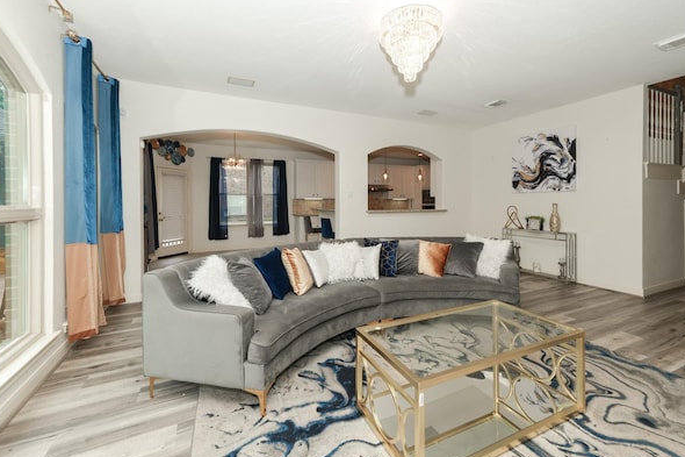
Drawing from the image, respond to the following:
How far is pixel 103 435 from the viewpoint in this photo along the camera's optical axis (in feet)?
5.65

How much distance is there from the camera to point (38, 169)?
2.34m

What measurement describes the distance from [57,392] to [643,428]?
3410 millimetres

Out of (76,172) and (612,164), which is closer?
(76,172)

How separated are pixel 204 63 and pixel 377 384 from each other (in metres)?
3.41

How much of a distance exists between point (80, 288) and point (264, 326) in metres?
1.68

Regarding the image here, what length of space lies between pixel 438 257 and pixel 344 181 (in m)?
2.21

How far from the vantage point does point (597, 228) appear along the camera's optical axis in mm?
4530

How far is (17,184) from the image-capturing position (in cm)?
225

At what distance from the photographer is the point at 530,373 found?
2071 millimetres

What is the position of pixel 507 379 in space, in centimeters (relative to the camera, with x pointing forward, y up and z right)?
(207, -95, 104)

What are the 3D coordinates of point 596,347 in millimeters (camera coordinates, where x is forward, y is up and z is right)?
(2682, -967, 2071)

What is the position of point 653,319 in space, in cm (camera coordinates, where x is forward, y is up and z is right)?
(331, -91, 313)

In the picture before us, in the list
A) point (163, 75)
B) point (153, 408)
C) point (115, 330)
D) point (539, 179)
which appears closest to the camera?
point (153, 408)

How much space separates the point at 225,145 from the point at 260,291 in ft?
21.9

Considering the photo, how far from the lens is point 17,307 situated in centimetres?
225

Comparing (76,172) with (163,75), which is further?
(163,75)

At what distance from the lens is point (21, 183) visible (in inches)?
89.4

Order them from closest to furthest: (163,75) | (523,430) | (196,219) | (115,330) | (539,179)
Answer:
(523,430)
(115,330)
(163,75)
(539,179)
(196,219)

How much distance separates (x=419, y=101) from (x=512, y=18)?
2052 mm

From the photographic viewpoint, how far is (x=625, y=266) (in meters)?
4.25

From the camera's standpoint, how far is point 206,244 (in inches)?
322

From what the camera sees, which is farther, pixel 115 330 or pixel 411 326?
pixel 115 330
